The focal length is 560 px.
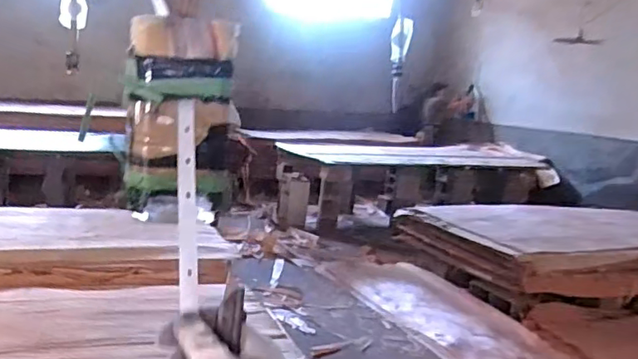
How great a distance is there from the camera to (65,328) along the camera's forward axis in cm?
209.8

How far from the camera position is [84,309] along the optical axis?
2.227 m

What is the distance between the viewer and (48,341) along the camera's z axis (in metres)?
2.008

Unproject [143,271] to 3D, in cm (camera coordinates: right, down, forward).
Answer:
(-88.4, 45.8, 270.5)

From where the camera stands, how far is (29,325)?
2081 mm

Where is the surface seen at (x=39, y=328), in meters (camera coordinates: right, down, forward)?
(-1.122, 0.600, 2.068)

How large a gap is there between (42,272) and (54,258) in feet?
0.288

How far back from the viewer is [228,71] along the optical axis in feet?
1.653

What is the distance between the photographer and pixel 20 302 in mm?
2191

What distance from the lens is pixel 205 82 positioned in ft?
1.568

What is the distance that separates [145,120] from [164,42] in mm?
67

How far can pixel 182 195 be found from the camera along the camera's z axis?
1.414ft

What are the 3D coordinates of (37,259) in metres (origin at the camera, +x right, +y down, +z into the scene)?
(-1.352, 0.382, 2.487)

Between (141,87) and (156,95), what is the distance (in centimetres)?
1.5

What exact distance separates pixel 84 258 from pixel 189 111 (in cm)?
237.8

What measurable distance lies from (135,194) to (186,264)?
117 mm

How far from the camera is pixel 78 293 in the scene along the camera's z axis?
7.610ft
